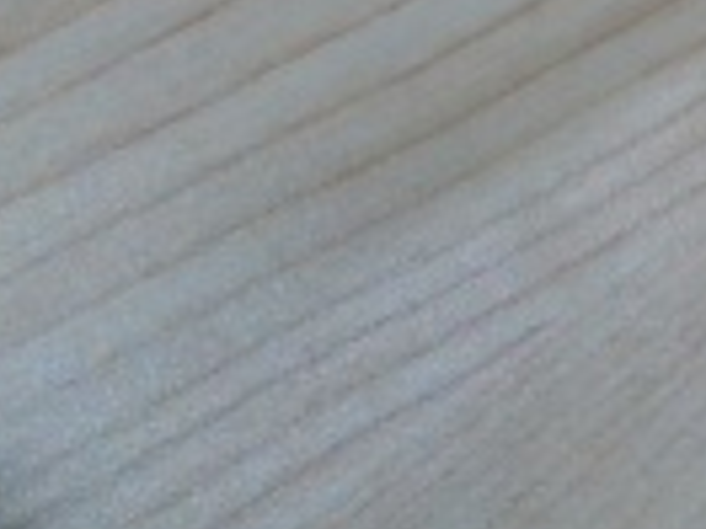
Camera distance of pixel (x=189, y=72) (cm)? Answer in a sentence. In camera coordinates, pixel (x=189, y=72) has a depth of 12 cm.
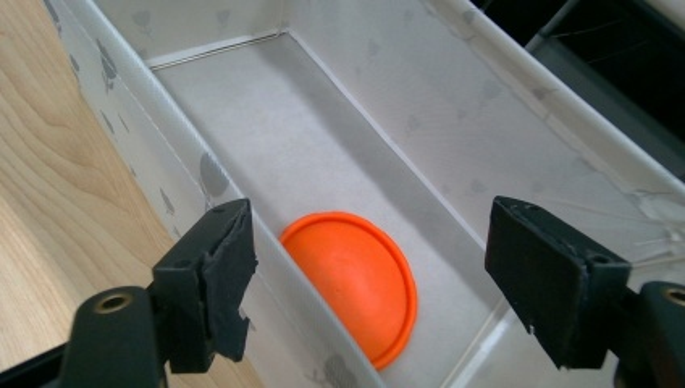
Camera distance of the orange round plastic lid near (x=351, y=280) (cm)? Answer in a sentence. In camera coordinates, the orange round plastic lid near (x=351, y=280) has a depth of 34 cm.
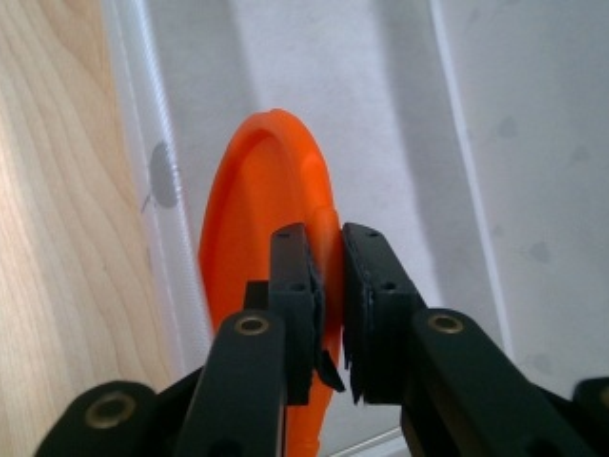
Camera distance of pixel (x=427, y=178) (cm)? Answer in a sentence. In camera coordinates, pixel (x=427, y=178) has a depth of 36 cm.
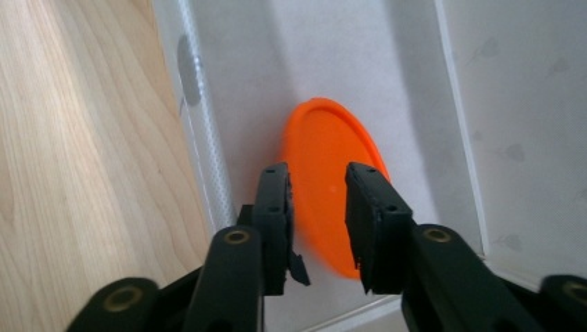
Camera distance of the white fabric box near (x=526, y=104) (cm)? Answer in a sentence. In camera coordinates, the white fabric box near (x=526, y=104) has a depth of 26 cm.
